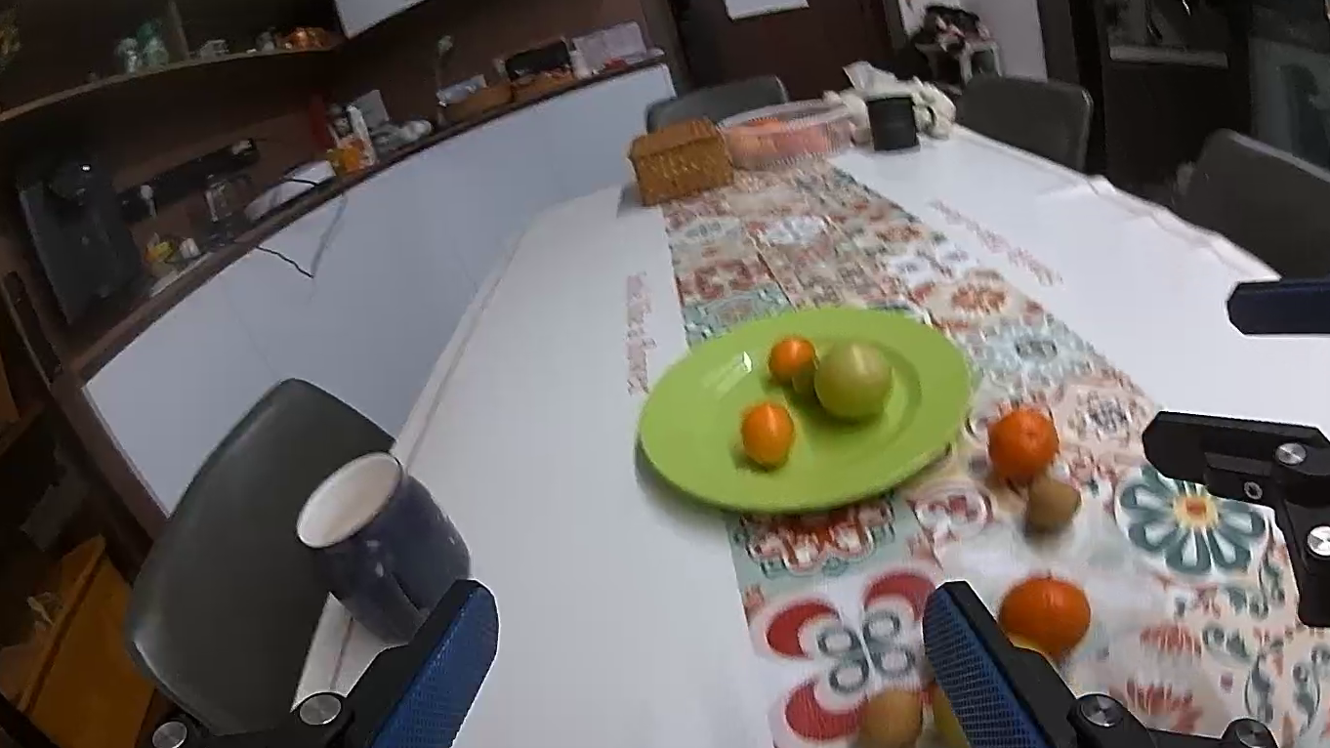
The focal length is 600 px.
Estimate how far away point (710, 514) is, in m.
0.349
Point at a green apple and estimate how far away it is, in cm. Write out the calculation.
Pixel: (854, 372)
Edges: (853, 342), (853, 420)
Size in the image = 420 - 342 = 78 px
True size: about 4.7 cm
Depth = focal length * true size / size in the image = 600 * 4.7 / 78 = 36.2 cm
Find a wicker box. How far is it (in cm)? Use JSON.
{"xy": [681, 160], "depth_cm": 91.6}
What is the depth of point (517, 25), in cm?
177.8
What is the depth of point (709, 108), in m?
1.339
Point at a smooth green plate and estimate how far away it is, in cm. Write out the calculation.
Pixel: (692, 416)
Edges: (643, 450), (968, 372)
Size in the image = sqrt((968 - 643)^2 + (450 - 372)^2) = 334 px
True size: about 21.5 cm
Depth = focal length * true size / size in the image = 600 * 21.5 / 334 = 38.6 cm
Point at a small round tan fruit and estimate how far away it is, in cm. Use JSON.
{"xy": [893, 716], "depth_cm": 20.2}
